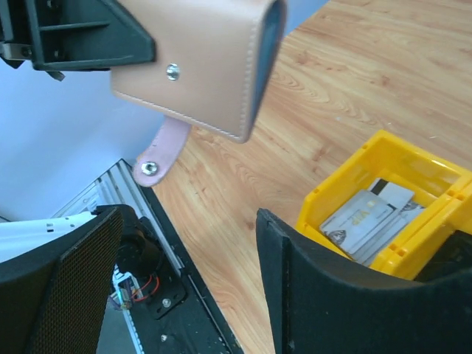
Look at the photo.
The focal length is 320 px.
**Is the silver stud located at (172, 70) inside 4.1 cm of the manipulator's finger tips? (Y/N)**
N

